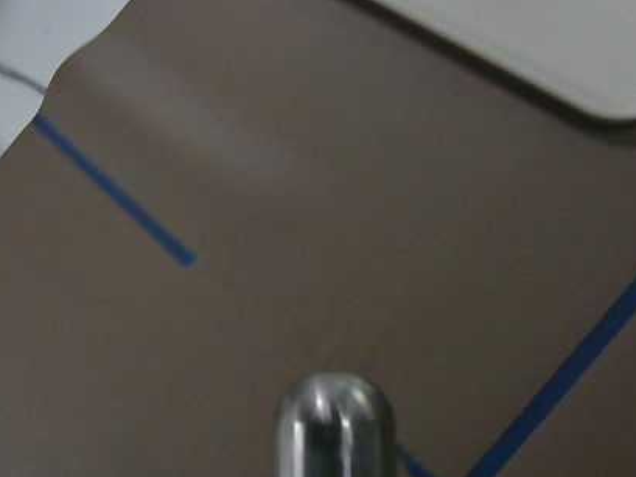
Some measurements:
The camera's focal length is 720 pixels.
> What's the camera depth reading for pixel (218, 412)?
The estimated depth of pixel (218, 412) from the camera is 414 mm.
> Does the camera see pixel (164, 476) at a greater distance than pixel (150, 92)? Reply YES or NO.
NO
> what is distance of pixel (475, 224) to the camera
From the lens, pixel (475, 224) is about 395 mm away.
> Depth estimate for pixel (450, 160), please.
Looking through the camera, pixel (450, 160) is about 412 mm away.
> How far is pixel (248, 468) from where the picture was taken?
Pixel (248, 468) is at a depth of 396 mm.
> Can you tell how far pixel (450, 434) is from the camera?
Looking through the camera, pixel (450, 434) is about 365 mm away.
